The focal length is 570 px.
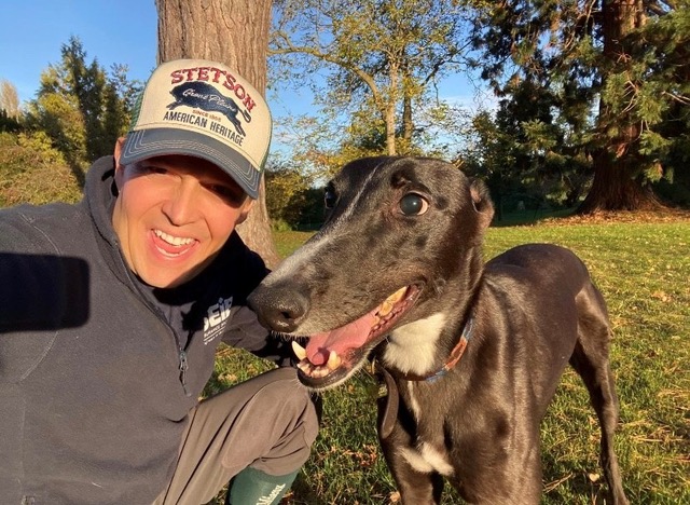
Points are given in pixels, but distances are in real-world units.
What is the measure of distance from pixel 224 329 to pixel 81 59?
29241 millimetres

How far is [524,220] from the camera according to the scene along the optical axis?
27094mm

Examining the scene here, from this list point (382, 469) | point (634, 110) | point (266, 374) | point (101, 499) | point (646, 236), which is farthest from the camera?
point (634, 110)

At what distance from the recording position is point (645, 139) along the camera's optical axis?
17469mm

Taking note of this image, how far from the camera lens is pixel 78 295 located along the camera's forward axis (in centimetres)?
173

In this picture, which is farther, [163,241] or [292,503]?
[292,503]

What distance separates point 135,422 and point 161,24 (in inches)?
177

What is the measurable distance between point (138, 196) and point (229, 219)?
35 cm

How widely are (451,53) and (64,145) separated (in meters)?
15.8

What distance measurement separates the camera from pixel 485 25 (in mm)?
23141

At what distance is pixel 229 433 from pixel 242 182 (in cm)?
114

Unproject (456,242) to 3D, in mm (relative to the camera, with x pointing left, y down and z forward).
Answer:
(-474, -44, 2418)

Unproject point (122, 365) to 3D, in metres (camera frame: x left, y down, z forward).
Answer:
(0.73, 0.37, 1.88)

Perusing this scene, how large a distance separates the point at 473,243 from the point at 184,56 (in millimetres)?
3876

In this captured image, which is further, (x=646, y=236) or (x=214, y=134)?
(x=646, y=236)

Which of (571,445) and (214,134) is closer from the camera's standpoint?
(214,134)

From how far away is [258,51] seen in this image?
574cm

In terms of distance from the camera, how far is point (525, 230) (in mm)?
18734

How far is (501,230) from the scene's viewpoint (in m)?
19.8

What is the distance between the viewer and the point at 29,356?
161 cm

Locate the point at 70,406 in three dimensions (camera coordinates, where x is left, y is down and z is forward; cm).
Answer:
(84, 47, 175)

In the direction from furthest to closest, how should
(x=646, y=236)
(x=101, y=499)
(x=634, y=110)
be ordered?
(x=634, y=110) > (x=646, y=236) > (x=101, y=499)

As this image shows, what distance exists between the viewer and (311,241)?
2203 millimetres
